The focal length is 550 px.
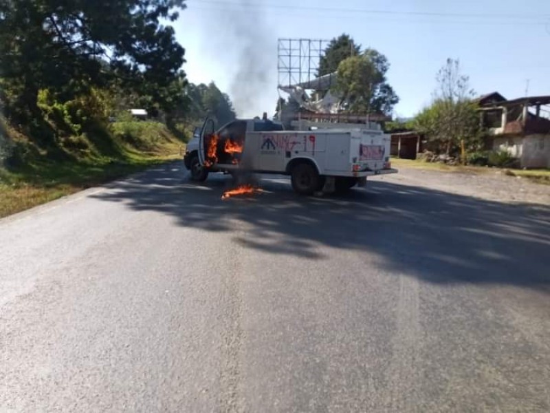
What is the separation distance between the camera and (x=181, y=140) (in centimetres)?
6178

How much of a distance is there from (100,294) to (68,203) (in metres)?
7.44

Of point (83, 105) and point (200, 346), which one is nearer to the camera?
point (200, 346)

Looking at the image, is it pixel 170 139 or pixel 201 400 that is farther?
pixel 170 139

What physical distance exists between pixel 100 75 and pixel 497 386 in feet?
69.3

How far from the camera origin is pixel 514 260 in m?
7.27

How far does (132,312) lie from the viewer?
16.2 ft

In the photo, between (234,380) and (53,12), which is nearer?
(234,380)

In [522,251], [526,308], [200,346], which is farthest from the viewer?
[522,251]

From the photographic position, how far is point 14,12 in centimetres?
1784

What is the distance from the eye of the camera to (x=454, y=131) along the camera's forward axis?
3312 centimetres

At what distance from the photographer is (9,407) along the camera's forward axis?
10.9 feet

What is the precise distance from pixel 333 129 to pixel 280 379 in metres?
10.4

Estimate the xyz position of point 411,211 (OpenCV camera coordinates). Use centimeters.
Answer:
(293, 11, 1177)

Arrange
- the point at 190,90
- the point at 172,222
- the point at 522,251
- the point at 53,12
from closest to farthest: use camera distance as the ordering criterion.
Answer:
the point at 522,251, the point at 172,222, the point at 53,12, the point at 190,90

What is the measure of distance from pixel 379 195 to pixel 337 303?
979cm

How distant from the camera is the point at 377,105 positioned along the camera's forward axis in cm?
5591

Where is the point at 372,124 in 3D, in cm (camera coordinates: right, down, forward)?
(254, -213, 1434)

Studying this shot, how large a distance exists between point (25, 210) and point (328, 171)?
21.9 feet

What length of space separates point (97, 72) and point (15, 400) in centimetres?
1999

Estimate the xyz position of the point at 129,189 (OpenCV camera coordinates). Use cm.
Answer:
(-400, -46, 1511)

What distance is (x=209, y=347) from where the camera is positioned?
4.17 meters

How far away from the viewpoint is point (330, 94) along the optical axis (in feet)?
152
